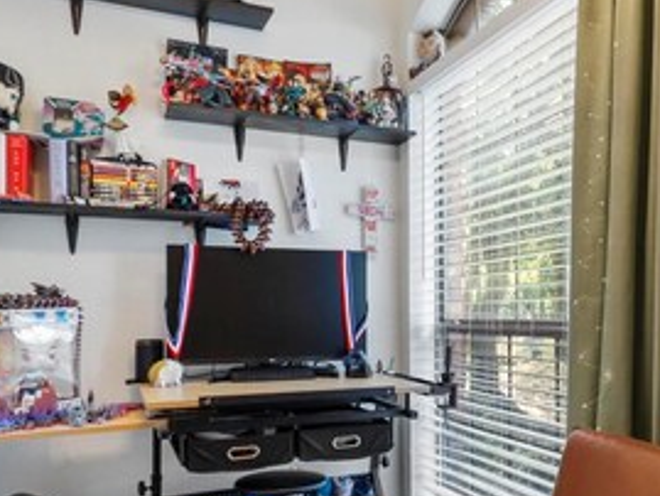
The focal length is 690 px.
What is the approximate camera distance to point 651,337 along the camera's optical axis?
5.14ft

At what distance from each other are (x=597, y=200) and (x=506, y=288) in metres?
0.87

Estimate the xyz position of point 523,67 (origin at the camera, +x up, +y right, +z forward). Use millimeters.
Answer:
(670, 735, 2540)

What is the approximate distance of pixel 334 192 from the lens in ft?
11.0

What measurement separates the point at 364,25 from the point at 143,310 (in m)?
1.67

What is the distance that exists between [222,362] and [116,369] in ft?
1.39

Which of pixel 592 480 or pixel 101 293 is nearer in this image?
pixel 592 480

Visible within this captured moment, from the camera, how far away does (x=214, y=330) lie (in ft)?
9.76

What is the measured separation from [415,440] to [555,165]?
157 centimetres

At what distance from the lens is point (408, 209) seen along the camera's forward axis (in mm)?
3334

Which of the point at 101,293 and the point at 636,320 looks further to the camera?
the point at 101,293

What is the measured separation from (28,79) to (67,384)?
1192mm

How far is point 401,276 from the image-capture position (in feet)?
11.1

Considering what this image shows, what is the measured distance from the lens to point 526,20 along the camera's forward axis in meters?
2.46

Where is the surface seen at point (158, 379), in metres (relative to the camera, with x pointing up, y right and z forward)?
(-0.52, -0.63, 2.81)

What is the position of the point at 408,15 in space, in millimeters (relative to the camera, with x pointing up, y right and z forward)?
(1099, 405, 3395)

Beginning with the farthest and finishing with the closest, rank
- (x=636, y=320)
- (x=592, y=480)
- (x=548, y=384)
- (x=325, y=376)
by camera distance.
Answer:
1. (x=325, y=376)
2. (x=548, y=384)
3. (x=636, y=320)
4. (x=592, y=480)

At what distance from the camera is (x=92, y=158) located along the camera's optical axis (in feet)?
9.70

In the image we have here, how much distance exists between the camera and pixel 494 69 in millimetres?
2743

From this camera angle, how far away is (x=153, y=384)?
283 cm

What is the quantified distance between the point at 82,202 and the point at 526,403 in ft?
6.02

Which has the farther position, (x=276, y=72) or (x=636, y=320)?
(x=276, y=72)

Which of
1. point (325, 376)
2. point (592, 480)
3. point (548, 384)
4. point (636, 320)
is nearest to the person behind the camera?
point (592, 480)
